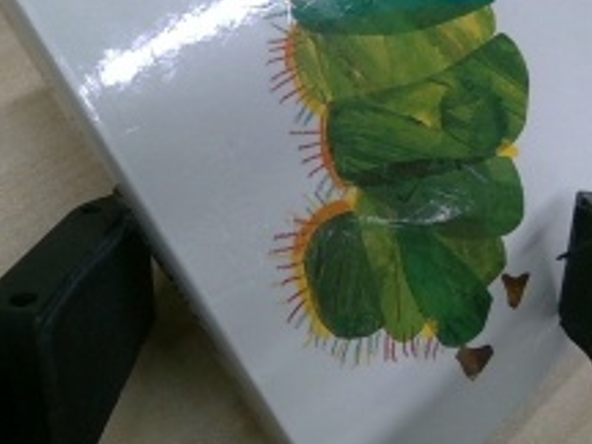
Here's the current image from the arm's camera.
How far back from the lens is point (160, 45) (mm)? 70
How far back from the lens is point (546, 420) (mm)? 113
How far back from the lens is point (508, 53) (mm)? 90
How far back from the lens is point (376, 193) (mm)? 81
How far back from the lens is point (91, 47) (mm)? 67
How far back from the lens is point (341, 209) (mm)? 79
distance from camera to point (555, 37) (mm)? 95
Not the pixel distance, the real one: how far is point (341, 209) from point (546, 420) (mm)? 67
